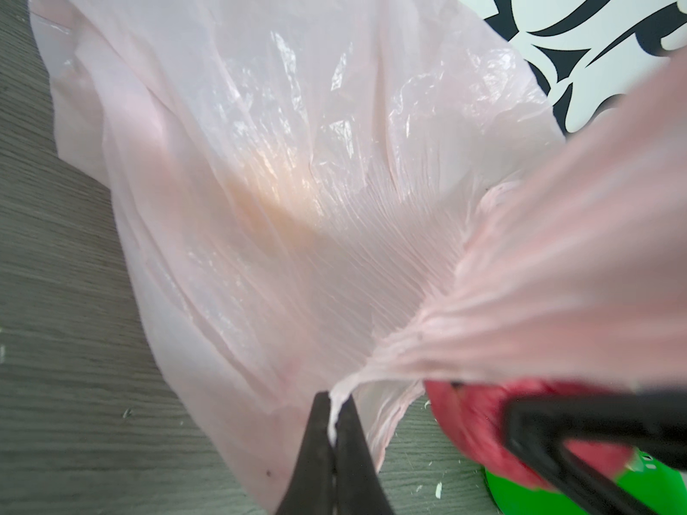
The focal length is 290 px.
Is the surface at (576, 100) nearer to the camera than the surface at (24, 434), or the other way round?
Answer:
The surface at (24, 434).
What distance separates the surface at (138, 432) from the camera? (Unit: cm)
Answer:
13.7cm.
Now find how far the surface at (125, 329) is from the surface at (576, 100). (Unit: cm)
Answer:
91.0cm.
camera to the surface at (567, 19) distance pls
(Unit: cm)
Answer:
54.4cm.
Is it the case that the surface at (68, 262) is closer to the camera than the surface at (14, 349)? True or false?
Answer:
False.
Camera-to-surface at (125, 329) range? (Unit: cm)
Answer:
14.7cm.
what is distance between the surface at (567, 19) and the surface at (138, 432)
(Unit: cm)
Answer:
81.7cm.
